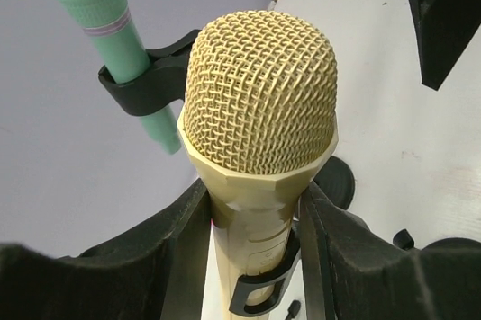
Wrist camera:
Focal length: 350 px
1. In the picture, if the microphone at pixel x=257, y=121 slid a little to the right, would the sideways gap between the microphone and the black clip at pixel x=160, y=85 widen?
yes
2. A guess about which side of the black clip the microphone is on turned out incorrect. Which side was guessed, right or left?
left
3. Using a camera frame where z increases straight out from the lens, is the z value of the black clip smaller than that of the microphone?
no
